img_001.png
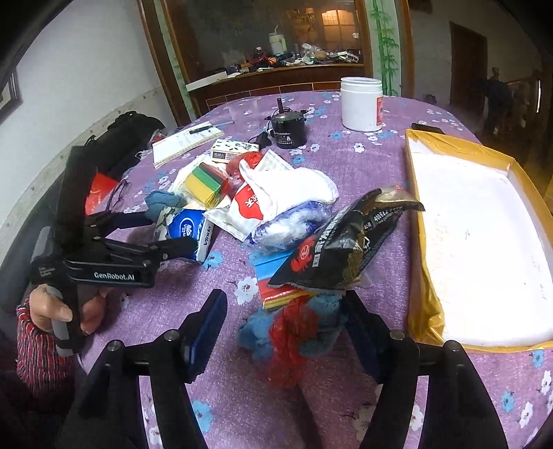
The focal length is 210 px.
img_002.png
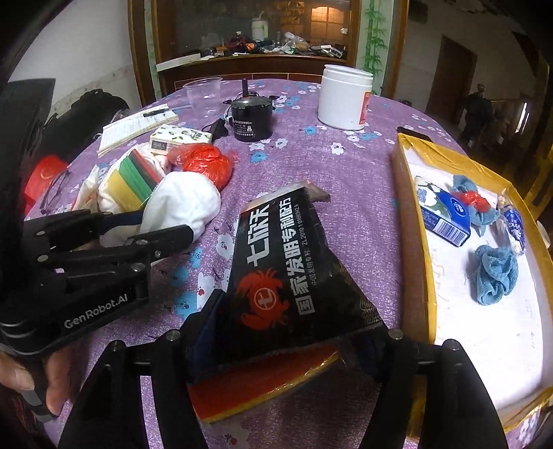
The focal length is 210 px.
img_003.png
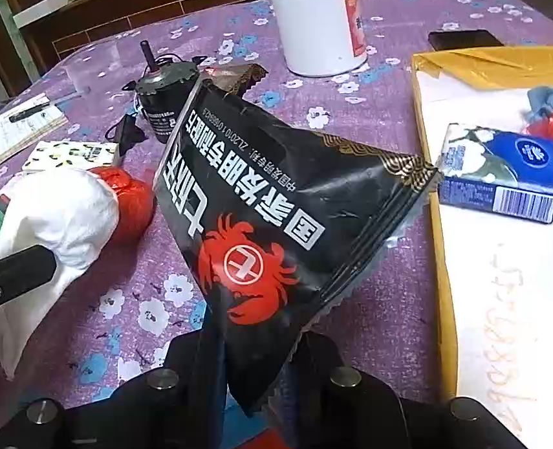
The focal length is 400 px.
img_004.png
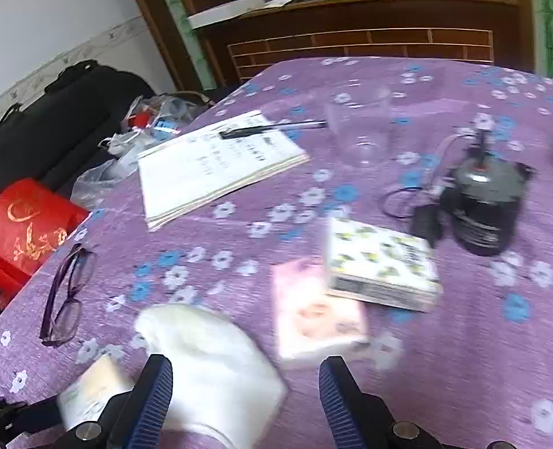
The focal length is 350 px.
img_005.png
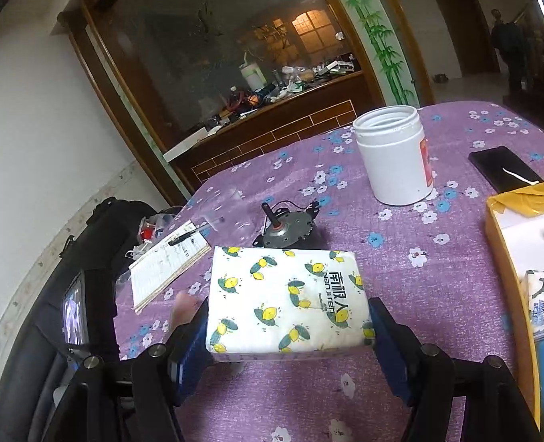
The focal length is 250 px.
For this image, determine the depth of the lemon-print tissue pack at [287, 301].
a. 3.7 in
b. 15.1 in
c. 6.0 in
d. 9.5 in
a. 3.7 in
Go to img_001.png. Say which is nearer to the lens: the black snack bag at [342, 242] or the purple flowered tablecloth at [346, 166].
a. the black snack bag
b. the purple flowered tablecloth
a. the black snack bag
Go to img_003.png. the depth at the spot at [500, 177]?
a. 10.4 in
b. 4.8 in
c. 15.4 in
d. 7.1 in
d. 7.1 in
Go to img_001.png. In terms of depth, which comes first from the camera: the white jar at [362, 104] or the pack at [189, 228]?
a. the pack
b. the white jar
a. the pack
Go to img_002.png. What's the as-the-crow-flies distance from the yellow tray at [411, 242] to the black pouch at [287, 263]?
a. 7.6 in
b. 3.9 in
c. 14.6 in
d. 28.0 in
b. 3.9 in
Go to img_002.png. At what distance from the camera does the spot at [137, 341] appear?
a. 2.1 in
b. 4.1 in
b. 4.1 in
